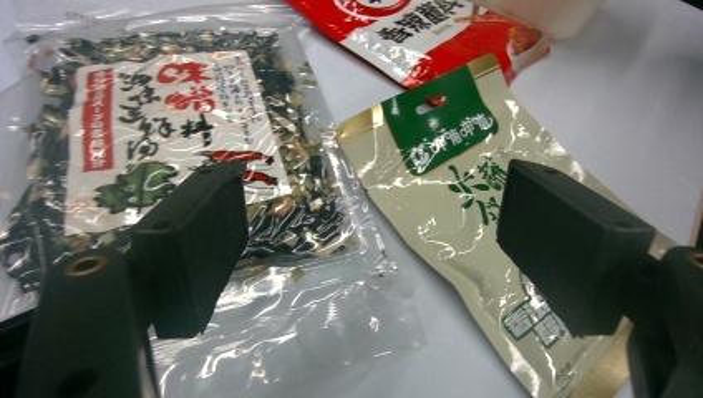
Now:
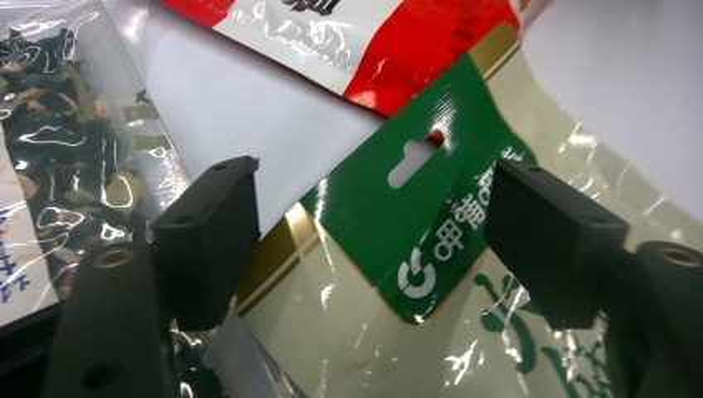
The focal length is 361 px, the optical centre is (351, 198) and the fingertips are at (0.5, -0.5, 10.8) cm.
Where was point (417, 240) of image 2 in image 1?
[423, 139]
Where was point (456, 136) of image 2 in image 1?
[453, 100]
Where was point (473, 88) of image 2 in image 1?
[466, 81]
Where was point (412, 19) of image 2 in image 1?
[446, 51]
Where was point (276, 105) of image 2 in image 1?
[364, 83]
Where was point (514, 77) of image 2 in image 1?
[493, 82]
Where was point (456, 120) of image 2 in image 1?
[454, 93]
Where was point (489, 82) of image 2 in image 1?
[477, 80]
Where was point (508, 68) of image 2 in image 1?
[490, 76]
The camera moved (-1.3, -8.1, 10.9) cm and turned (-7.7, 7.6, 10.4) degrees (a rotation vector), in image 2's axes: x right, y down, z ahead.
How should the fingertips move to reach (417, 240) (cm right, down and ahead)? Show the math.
Same point in image 1: (423, 139)
Lens distortion: small
Corrected for the turn = (423, 139) rotated by (7.7, -7.6, -10.4) degrees = (360, 81)
Disparity in y = 81 - 240 = -159 px
Pixels from centre = 81 - 198 = -117 px
Depth = (focal length * move down - pixels from centre * move ahead) / disparity = (361 * (-8.1) - (-117) * 10.9) / (-159) = (-2924.1 - (-1275.3)) / (-159) = -1648.8 / (-159) = 10.4 cm
Right of the camera = (x - centre x) * depth / focal length = (417 - 351) * 10.4 / 361 = 1.9 cm
Down from the camera = (y - centre y) * depth / focal length = (240 - 198) * 10.4 / 361 = 1.2 cm
From the fingertips = (right, down, depth) - fingertips = (1.9, 1.2, 10.4) - (0.5, -0.5, 10.8) = (1.4, 1.7, -0.4) cm
Would closing now pinch that exact spot? maybe
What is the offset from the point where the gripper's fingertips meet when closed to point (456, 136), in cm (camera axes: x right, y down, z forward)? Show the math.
Same point in image 1: (453, 100)
Lens distortion: small
Corrected for the turn = (453, 100) rotated by (7.7, -7.6, -10.4) degrees = (383, 36)
Disparity in y = 36 - 136 = -100 px
Pixels from centre = 36 - 198 = -162 px
Depth = (focal length * move down - pixels from centre * move ahead) / disparity = (361 * (-8.1) - (-162) * 10.9) / (-100) = (-2924.1 - (-1765.8)) / (-100) = -1158.3 / (-100) = 11.6 cm
Right of the camera = (x - centre x) * depth / focal length = (456 - 351) * 11.6 / 361 = 3.4 cm
Down from the camera = (y - centre y) * depth / focal length = (136 - 198) * 11.6 / 361 = -2.0 cm
From the fingertips = (right, down, depth) - fingertips = (3.4, -2.0, 11.6) - (0.5, -0.5, 10.8) = (2.9, -1.5, 0.8) cm
Would closing now pinch that exact spot? maybe
